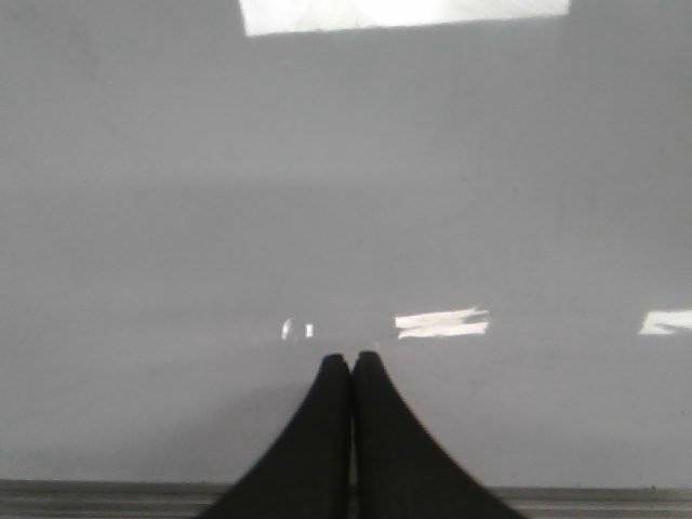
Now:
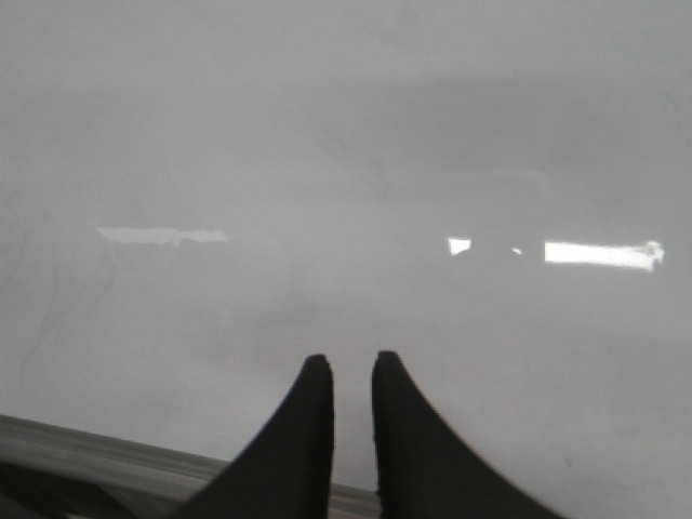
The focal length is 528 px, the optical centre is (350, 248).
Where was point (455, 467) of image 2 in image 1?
on the gripper
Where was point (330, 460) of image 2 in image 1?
on the gripper
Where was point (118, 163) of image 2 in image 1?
out of view
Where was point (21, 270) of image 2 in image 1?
out of view
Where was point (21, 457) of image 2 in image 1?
out of view
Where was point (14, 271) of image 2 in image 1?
out of view
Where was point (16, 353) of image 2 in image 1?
out of view
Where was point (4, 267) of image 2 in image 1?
out of view
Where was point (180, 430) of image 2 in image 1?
out of view
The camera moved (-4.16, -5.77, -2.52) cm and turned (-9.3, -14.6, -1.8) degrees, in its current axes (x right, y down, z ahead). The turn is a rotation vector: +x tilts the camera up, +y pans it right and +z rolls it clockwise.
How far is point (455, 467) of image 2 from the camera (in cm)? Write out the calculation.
Same point in image 1: it moves with the camera, so can't triangulate
Depth by eye: about 7.1 cm
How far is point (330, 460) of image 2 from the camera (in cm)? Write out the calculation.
Same point in image 1: it moves with the camera, so can't triangulate
Depth by eye: about 10.2 cm
